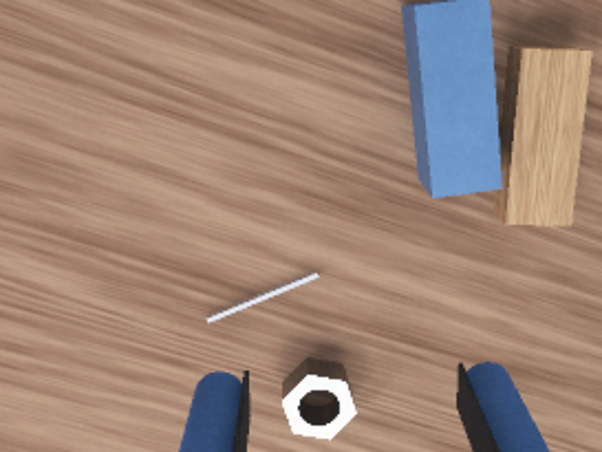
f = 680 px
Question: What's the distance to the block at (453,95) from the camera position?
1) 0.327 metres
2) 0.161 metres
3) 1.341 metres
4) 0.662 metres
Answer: 1)

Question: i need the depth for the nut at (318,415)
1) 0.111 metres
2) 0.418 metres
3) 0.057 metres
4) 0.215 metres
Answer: 2)

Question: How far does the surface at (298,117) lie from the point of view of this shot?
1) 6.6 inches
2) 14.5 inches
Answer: 2)

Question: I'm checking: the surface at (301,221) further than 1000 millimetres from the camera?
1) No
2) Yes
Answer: 1)

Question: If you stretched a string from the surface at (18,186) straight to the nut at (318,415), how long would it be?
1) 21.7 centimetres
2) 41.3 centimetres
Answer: 1)

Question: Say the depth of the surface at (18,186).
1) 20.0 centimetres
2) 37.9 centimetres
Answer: 2)

